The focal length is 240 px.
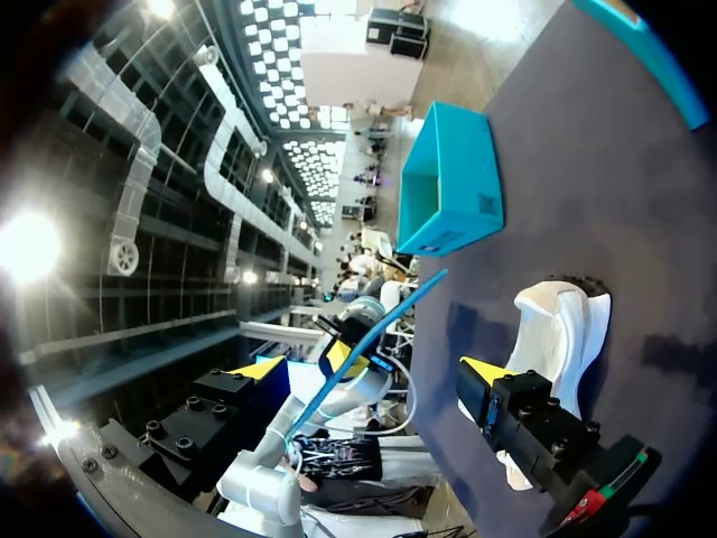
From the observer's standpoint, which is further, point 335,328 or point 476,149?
point 476,149

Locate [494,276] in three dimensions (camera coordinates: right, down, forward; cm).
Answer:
(24.4, 0.1, 43.6)

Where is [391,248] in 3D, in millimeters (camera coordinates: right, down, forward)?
(186, -297, 2549)

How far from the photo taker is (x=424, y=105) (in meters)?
3.654

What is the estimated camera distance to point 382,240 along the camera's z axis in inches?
102.09

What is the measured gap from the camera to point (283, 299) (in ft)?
25.767

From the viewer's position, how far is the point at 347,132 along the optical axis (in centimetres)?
656.4

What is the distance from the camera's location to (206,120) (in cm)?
370.9

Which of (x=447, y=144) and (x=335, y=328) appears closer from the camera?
(x=335, y=328)

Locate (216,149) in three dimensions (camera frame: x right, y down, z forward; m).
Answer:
(-3.959, -3.165, 4.320)

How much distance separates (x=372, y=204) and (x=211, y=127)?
17.733ft

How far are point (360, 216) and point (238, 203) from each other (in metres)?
3.842

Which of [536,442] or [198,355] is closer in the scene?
[536,442]

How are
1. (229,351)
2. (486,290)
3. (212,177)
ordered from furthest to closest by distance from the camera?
(229,351) → (212,177) → (486,290)

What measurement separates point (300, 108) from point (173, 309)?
647.2 centimetres

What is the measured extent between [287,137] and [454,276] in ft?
26.999

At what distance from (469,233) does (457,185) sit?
12.2 cm

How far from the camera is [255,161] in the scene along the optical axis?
623.7cm

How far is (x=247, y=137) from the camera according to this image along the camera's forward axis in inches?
206.81

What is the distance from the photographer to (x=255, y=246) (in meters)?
6.927

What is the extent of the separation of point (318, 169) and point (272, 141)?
1.995 m

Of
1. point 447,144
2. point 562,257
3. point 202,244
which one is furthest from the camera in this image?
point 202,244

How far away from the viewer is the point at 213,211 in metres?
5.172
